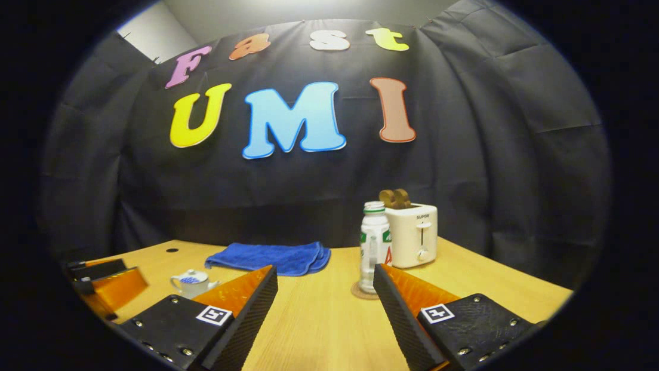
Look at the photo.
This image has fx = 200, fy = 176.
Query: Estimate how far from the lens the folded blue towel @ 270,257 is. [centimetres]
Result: 47.5 cm.
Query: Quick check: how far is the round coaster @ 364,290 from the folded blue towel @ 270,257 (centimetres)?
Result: 28.1 cm.
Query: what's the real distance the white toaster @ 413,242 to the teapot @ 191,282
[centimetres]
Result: 46.2 cm.
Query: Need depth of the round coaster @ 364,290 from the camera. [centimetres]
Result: 32.1 cm.
